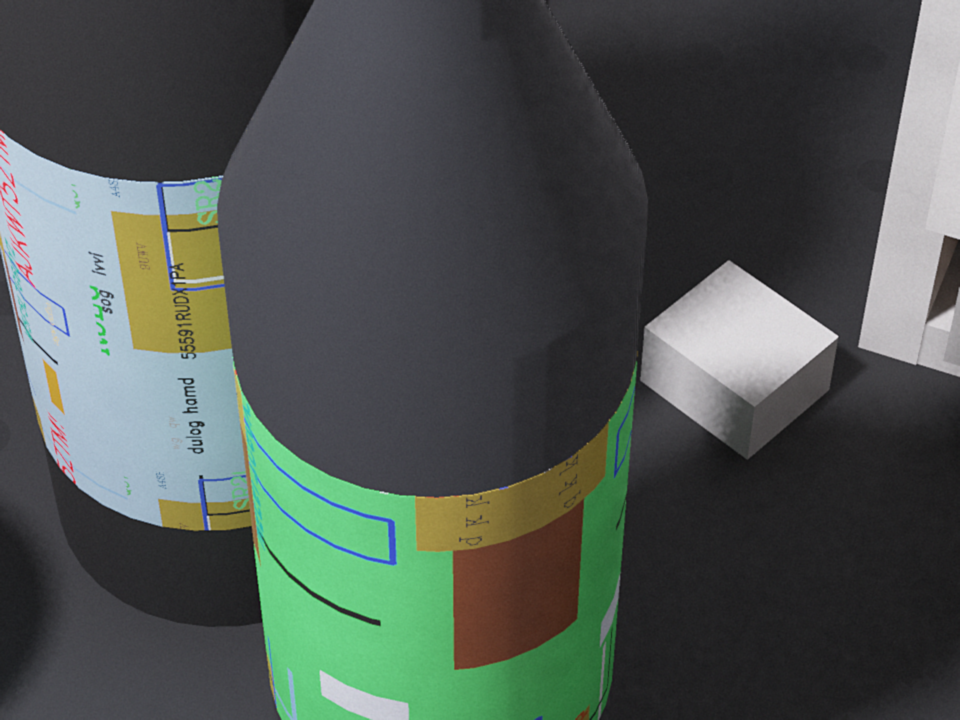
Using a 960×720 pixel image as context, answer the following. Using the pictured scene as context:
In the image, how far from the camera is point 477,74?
389mm

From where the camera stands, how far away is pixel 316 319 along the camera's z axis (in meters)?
0.412

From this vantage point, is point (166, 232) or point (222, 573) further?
point (222, 573)

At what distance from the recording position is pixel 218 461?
1.804ft

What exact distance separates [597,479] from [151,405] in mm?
121

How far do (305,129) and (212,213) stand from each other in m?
0.091

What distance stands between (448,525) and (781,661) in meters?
0.174

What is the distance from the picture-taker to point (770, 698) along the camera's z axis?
58.7 cm

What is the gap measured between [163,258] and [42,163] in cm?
3.1

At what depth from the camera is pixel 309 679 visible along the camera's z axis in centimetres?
50.4

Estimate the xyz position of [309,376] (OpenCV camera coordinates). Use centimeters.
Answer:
(-2.9, 0.3, 42.3)

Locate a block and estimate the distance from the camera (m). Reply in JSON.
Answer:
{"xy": [738, 358], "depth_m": 0.627}

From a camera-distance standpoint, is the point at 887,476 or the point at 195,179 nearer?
the point at 195,179

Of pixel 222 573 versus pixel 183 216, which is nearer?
pixel 183 216

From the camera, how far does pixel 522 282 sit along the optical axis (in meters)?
0.408

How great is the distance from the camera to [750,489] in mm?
627

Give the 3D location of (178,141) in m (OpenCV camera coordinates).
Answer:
(-0.058, -0.042, 0.473)

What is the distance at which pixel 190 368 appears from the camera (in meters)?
0.525
